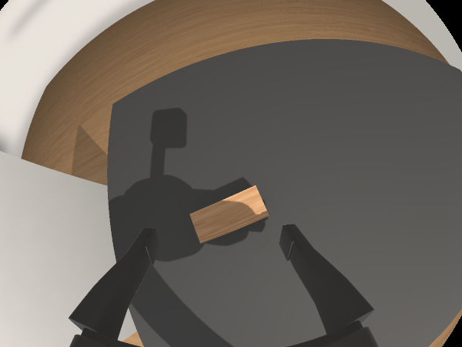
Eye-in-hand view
what correction lines the end effector up with the point at (x=278, y=151)? horizontal and vertical
I need it in cm. Round it. Reply in plain English.
Roughly 6 cm right and 5 cm up.
How far is the point at (x=278, y=151) beyond where the jaws currently end, along the gripper axis in cm? Round it. Reply in plain English.
Something like 7 cm.
how much sideways and how much vertical for the gripper to target the point at (x=294, y=100)
I need it in cm. Round it. Reply in plain English.
About 9 cm right and 10 cm up.
Please say whether the point at (x=287, y=267) lies to the right of the robot's hand. Write 1 for yes and 0 for no.
1
Tell me whether the hand should shift up or down, as the wrist camera sees it, to point at the point at (x=287, y=267). Reply in plain English.
Shift down.
The block: nearer than 1 cm to the end effector's fingertips? Write 1 for yes and 0 for no.
0
